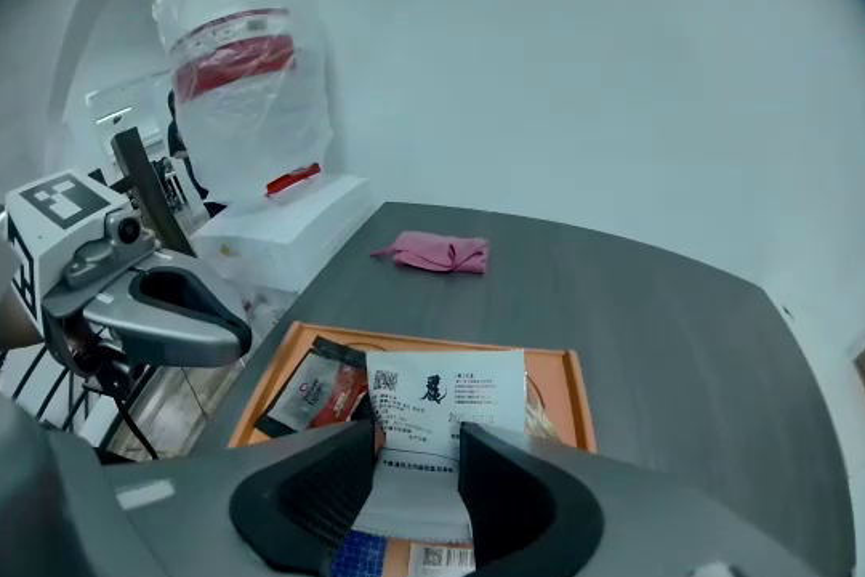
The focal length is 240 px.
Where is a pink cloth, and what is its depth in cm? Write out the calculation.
Location: (415, 249)
Endpoints: (387, 247), (486, 257)
Apparent size = sqrt((486 - 387)^2 + (257 - 247)^2) = 100 px
Real size: about 16.1 cm
Depth = focal length * real size / apparent size = 240 * 16.1 / 100 = 38.6 cm
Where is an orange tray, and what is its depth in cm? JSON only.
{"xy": [555, 371], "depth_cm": 17.1}
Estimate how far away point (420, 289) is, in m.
0.347
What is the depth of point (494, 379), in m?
0.104
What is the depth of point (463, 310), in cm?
31.7
